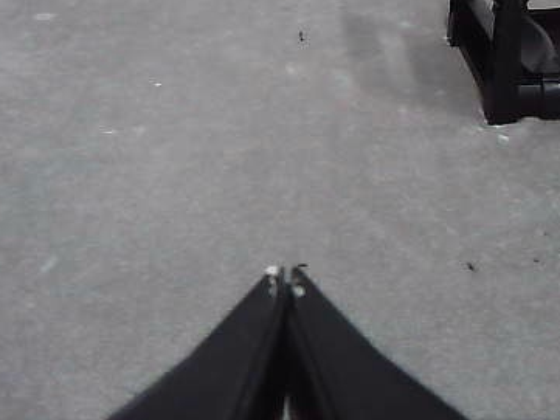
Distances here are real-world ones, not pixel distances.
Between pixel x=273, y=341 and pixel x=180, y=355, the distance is 6.8 in.
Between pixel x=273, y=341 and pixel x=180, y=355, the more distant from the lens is pixel x=180, y=355.
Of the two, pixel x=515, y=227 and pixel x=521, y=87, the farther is pixel x=521, y=87.
